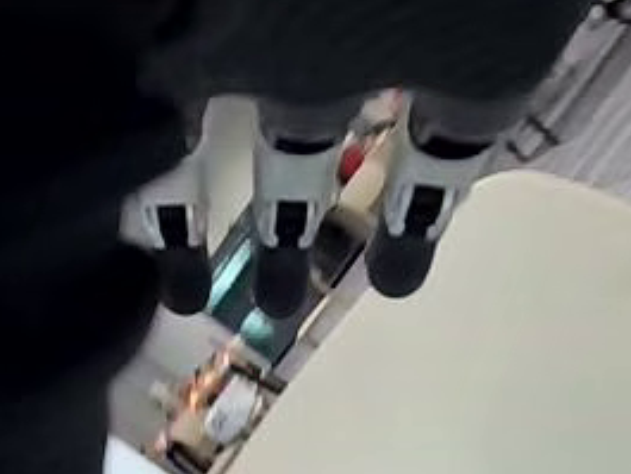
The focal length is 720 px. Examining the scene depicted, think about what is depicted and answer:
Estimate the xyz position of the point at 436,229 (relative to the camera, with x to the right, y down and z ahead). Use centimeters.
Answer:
(2.8, -0.1, 17.6)

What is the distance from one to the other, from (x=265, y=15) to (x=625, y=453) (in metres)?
0.406

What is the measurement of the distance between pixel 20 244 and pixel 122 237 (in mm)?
11

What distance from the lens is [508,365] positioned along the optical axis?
431 millimetres

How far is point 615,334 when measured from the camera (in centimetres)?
40.8

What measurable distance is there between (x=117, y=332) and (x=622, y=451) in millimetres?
409

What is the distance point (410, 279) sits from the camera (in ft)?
0.614

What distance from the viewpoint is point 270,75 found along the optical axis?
0.071 m

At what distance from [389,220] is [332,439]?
31.9 centimetres

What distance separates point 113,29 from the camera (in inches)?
1.96

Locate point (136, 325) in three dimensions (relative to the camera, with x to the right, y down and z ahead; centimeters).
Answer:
(-1.5, 0.7, 5.8)

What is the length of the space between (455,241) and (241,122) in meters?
0.320

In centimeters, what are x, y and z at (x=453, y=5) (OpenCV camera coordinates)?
(1.2, -2.0, 7.1)

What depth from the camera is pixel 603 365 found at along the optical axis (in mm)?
408

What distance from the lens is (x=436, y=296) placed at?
1.532 feet

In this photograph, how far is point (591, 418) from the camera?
407 mm

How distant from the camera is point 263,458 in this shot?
0.469 metres
